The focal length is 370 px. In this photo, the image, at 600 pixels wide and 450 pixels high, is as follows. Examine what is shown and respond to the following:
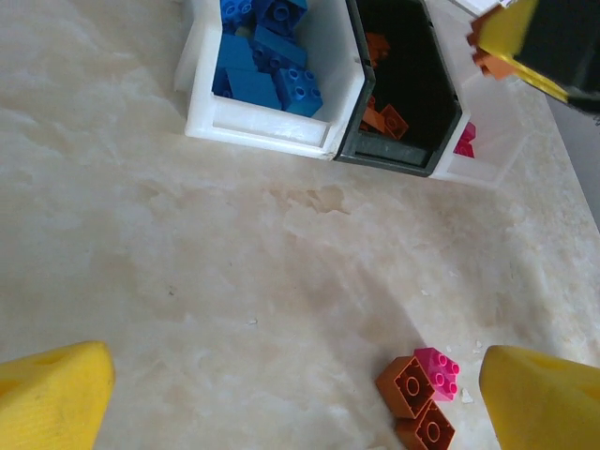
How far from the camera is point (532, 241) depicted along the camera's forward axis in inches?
19.33

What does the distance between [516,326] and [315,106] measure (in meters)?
0.328

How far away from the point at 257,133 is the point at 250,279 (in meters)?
0.103

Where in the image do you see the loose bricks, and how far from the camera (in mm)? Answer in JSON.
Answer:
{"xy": [422, 394], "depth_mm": 276}

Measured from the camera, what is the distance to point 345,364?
27.4 cm

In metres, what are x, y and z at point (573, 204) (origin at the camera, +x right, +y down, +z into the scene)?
(0.470, -0.039, 0.613)

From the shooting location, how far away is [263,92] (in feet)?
0.908

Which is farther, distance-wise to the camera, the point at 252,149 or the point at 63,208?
the point at 252,149

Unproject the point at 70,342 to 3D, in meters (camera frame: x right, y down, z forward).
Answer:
(-0.116, 0.060, 0.191)

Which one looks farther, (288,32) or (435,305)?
(435,305)

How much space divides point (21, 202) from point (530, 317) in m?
0.497

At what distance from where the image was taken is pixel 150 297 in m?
0.219

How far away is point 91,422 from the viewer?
0.282ft

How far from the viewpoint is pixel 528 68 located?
0.201 meters

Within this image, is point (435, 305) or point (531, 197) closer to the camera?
point (435, 305)

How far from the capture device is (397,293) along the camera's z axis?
12.86 inches

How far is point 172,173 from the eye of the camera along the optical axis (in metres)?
0.253

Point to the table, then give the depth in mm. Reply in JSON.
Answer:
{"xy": [187, 281], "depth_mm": 233}

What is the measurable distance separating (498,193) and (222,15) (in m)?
0.404
